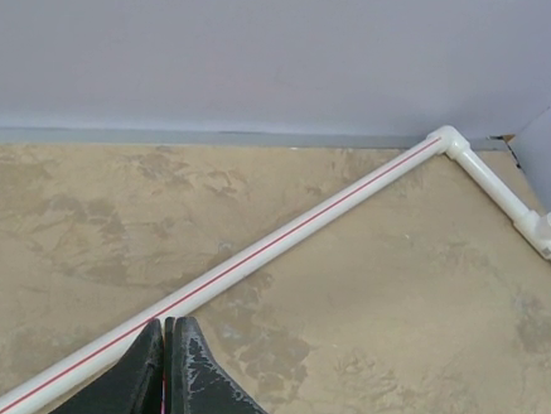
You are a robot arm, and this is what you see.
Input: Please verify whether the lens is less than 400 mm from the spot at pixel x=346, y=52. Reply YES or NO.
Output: NO
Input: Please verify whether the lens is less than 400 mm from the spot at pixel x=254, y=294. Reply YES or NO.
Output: NO
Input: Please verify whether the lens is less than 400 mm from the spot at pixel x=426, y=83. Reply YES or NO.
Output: NO
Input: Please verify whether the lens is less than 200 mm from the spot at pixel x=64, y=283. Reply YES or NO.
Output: NO
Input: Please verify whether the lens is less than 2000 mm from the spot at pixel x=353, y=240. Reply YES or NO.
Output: YES
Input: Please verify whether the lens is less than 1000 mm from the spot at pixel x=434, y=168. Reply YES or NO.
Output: YES
